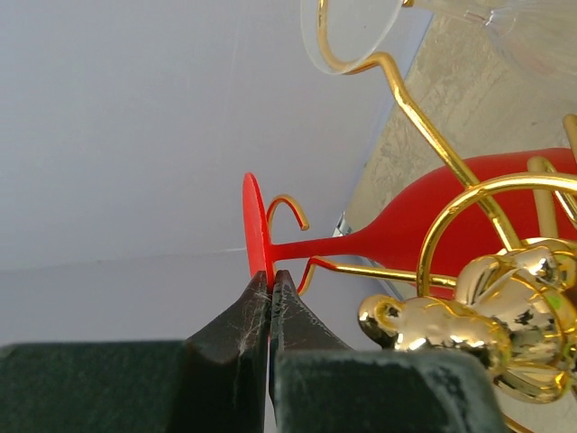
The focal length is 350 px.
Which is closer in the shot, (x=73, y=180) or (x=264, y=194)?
(x=73, y=180)

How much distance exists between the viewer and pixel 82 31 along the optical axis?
325 mm

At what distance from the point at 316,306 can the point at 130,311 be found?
26.2 cm

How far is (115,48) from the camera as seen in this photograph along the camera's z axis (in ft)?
1.130

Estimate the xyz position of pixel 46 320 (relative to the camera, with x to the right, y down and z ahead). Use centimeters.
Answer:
(-28.9, 11.8, 40.6)

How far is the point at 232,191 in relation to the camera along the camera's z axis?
1.681ft

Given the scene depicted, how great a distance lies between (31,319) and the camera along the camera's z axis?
1.318 feet

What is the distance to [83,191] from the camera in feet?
1.376

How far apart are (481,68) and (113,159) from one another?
17.07 inches

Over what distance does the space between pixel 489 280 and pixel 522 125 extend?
0.349 meters

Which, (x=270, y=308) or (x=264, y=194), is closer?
(x=270, y=308)

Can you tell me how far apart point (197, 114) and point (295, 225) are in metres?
0.266

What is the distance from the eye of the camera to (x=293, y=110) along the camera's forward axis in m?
0.468

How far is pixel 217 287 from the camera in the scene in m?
0.516

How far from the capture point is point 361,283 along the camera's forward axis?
1.969 ft

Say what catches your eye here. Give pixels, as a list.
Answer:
- clear glass [356,41]
- gold wine glass rack [518,307]
- red wine glass [424,230]

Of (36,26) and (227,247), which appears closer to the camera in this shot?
(36,26)

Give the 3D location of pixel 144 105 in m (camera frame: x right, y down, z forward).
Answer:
(-0.166, -0.127, 0.389)
